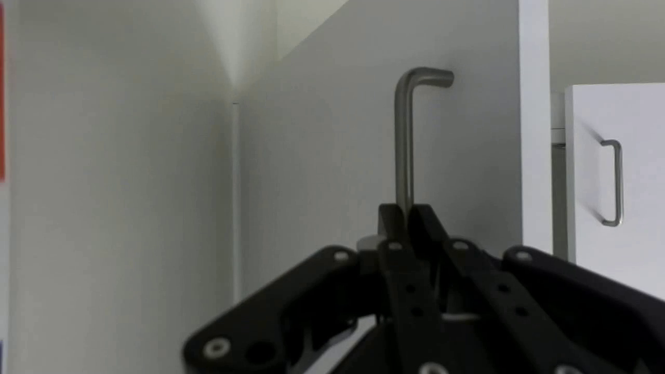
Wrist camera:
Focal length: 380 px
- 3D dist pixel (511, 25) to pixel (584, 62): 82.8 cm
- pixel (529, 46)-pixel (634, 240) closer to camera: Pixel (529, 46)
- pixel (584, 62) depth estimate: 83.7 cm
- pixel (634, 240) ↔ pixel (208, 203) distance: 56.2 cm
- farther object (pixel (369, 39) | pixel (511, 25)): Pixel (369, 39)
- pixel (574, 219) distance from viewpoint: 49.5 cm
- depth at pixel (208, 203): 51.7 cm
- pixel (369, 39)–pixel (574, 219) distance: 38.9 cm
